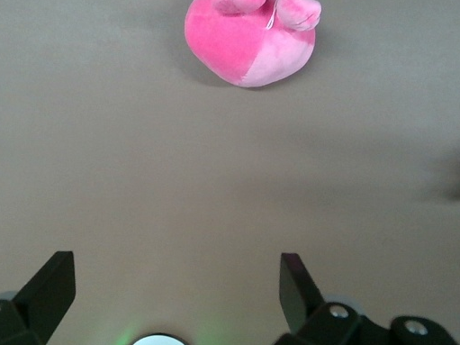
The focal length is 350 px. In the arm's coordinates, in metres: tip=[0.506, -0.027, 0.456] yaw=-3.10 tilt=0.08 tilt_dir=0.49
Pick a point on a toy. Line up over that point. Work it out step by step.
Toy: pixel (249, 26)
Going straight down, the gripper lands at: (211, 149)
Gap right in the image ≈ 0.053 m
Gap up in the image ≈ 0.169 m
Image right, in the arm's axes = (cos(yaw), sin(yaw)) = (cos(-3.10), sin(-3.10)) = (-0.999, -0.042)
Image up, in the arm's axes = (-sin(yaw), cos(yaw)) = (0.042, -0.999)
Move = gap right × image right + gap up × image up = 0.053 × (-0.999, -0.042) + 0.169 × (0.042, -0.999) = (-0.046, -0.171) m
Goal = tip + move = (0.506, -0.027) + (-0.046, -0.171) = (0.460, -0.198) m
Length of the move = √((-0.046)² + (-0.171)²) = 0.177 m
Already lined up (within 0.02 m)? 0.177 ≥ 0.02, so no
